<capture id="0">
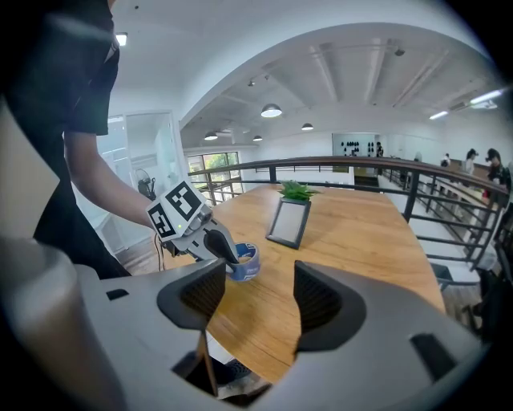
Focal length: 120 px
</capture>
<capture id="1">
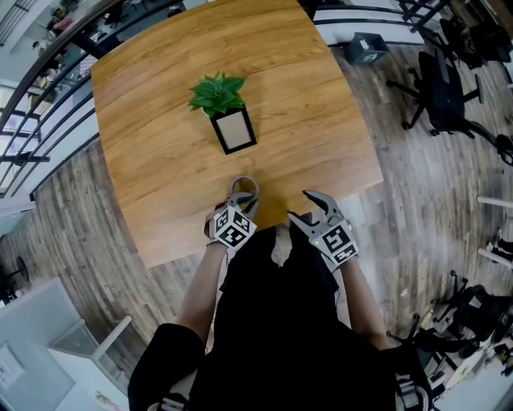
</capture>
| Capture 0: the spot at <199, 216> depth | 0.21 metres |
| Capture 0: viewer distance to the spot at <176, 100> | 1.80 metres |
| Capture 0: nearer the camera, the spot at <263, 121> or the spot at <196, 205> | The spot at <196, 205> |
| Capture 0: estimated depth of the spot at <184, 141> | 3.79 metres |
